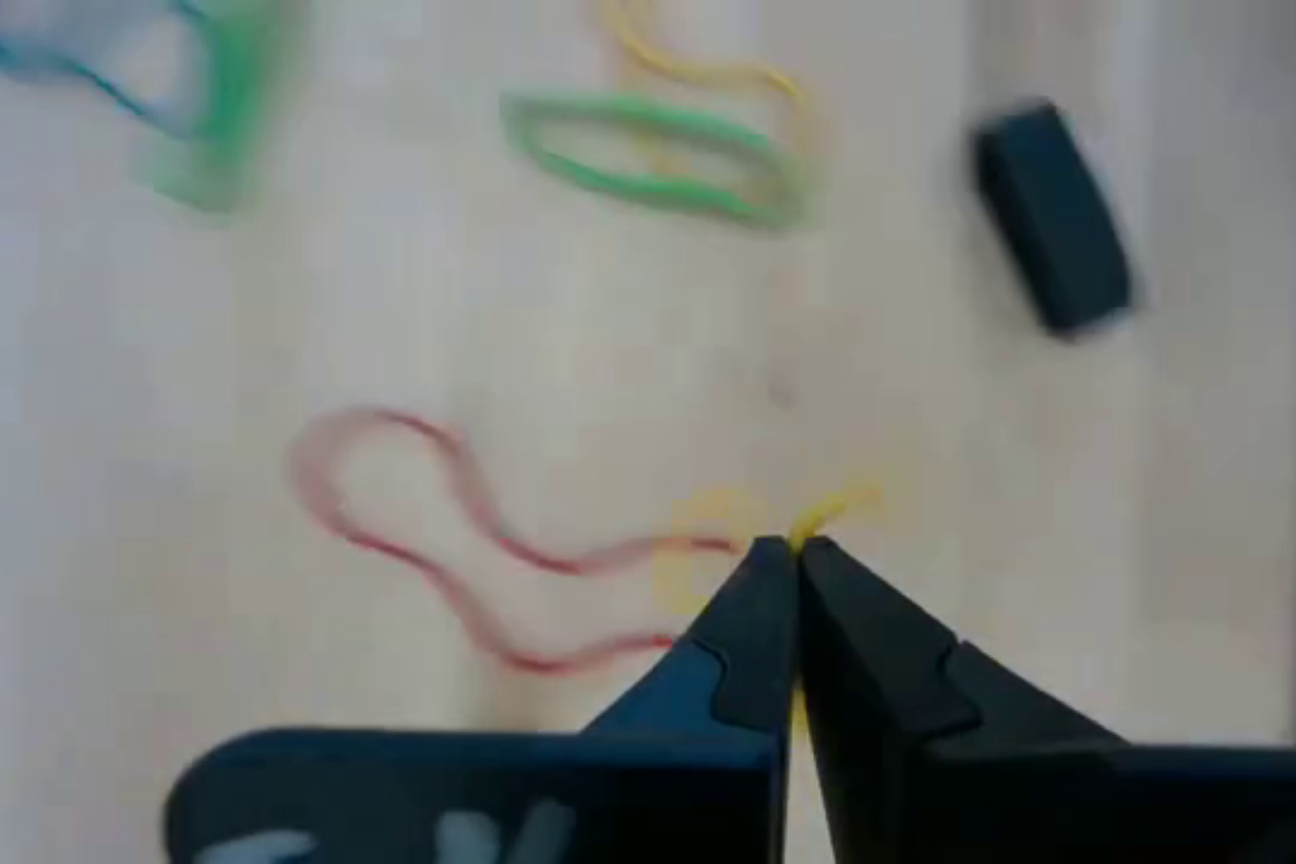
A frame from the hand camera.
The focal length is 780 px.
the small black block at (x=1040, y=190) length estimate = 5.5 cm
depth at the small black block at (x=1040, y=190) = 18.9 cm
